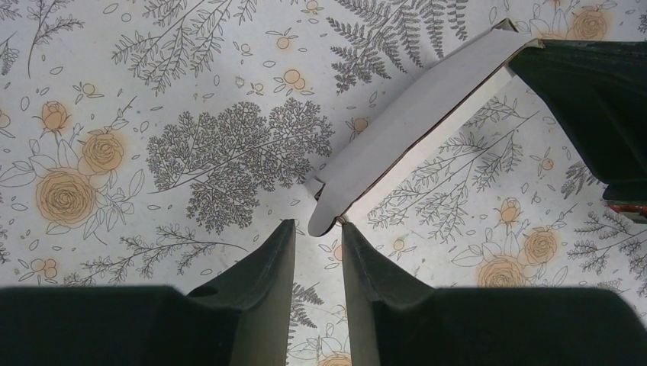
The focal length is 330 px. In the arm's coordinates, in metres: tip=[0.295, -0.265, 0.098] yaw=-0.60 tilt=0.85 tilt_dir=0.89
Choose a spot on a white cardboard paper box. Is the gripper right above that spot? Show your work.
White cardboard paper box: pixel (455, 88)
Spot straight below the gripper: (320, 227)
Gap right in the picture ≈ 0.063 m
Gap up in the picture ≈ 0.065 m
Picture right, in the arm's axes = (cos(yaw), sin(yaw)) = (cos(-0.60), sin(-0.60)) = (0.825, -0.565)
Picture up, in the arm's axes = (-sin(yaw), cos(yaw)) = (0.565, 0.825)
Move = gap right × picture right + gap up × picture up = 0.063 × (0.825, -0.565) + 0.065 × (0.565, 0.825) = (0.089, 0.018) m
New position = tip + move = (0.295, -0.265) + (0.089, 0.018) = (0.384, -0.247) m
Distance to move = √(0.089² + 0.018²) = 0.091 m
Lined up (within 0.02 m)? 0.091 ≥ 0.02, so no
